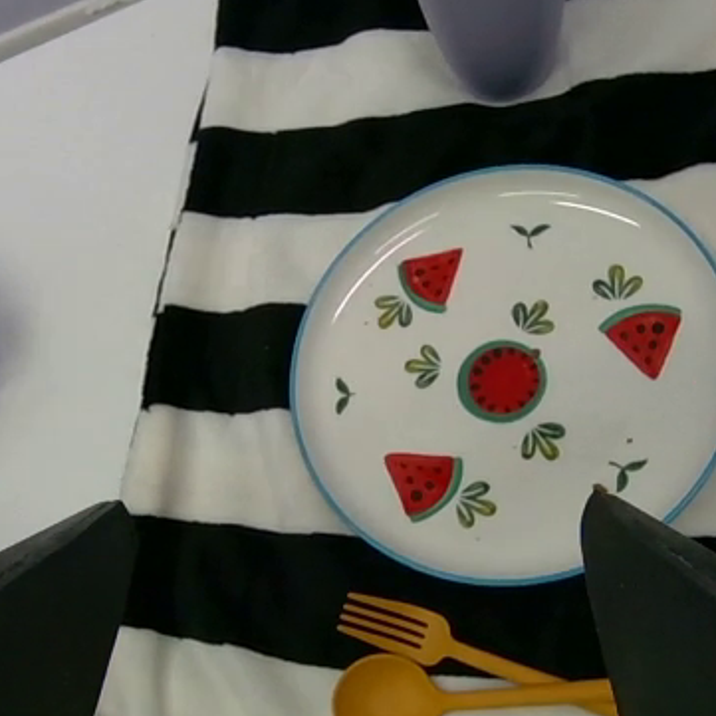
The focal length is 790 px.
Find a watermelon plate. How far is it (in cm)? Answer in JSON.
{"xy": [697, 435], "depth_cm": 32.9}
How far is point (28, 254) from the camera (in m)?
0.49
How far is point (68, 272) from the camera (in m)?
0.48
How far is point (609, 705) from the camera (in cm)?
30.9
